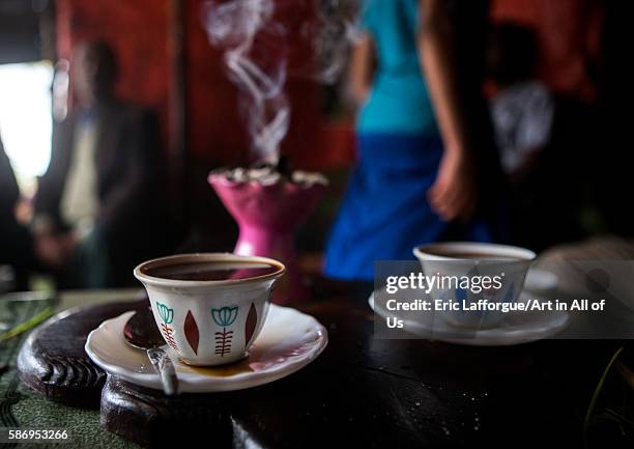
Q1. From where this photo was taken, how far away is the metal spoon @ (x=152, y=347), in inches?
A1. 18.0 inches, roughly.

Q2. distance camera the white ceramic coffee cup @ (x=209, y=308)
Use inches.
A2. The camera is 16.8 inches from the white ceramic coffee cup @ (x=209, y=308).

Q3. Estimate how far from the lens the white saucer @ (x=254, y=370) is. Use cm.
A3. Maybe 43.4 centimeters.

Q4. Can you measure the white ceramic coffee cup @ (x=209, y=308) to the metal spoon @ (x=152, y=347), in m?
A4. Estimated: 0.050 meters.

